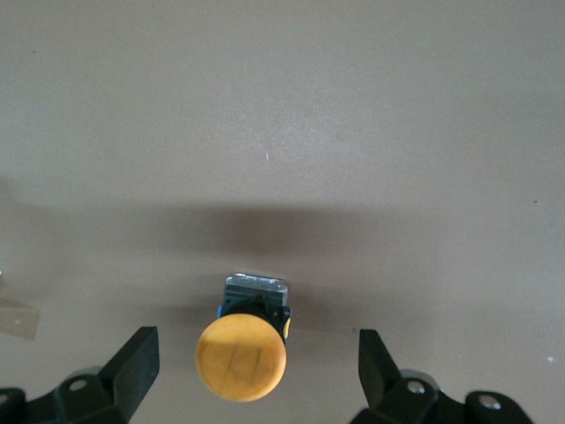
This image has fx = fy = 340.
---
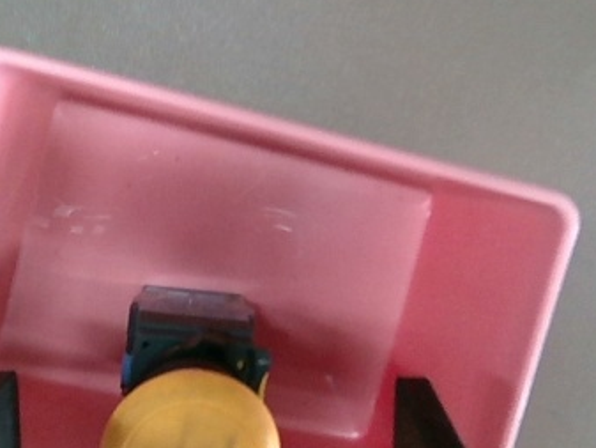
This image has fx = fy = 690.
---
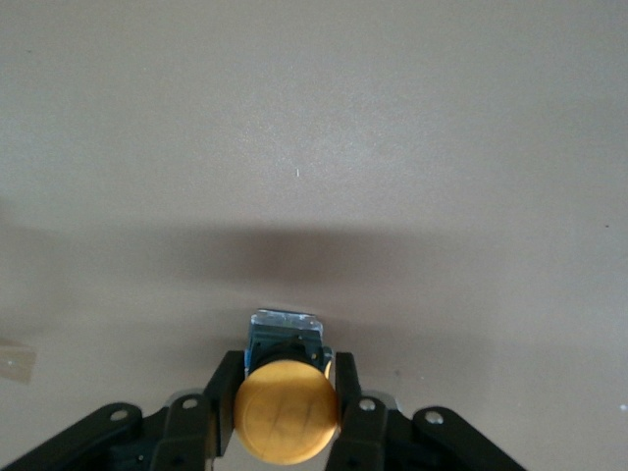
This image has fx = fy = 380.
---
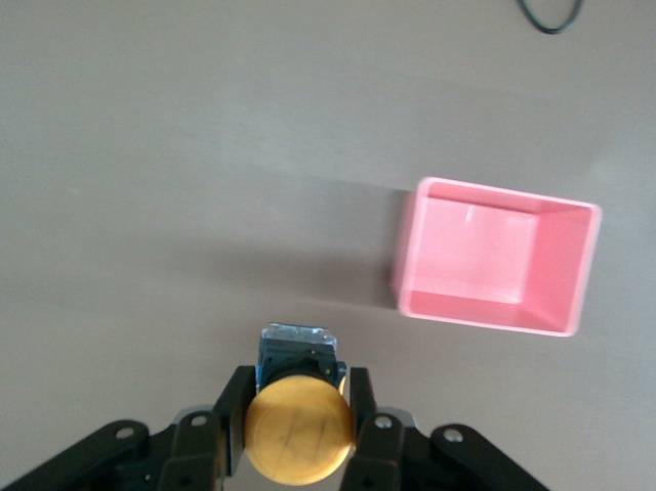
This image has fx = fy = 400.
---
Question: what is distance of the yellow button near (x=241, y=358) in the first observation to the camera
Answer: 14.3 centimeters

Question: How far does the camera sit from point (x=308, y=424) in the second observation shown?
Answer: 24.2 centimeters

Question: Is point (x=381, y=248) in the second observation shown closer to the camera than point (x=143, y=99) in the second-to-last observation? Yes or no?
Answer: no

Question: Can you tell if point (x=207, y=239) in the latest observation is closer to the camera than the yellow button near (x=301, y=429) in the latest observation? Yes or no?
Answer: no

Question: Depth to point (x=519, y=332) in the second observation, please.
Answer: 18.0 centimeters

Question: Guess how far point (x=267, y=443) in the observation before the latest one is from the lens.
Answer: 13.1 centimeters

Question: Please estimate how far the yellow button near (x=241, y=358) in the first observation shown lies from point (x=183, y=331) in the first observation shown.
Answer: 9.5 centimeters

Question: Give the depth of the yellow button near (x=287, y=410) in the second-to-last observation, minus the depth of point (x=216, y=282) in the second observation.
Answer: -9.3 centimeters

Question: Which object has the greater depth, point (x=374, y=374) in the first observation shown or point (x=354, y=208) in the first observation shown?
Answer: point (x=354, y=208) in the first observation shown

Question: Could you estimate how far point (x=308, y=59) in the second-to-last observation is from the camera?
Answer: 19.8 centimeters

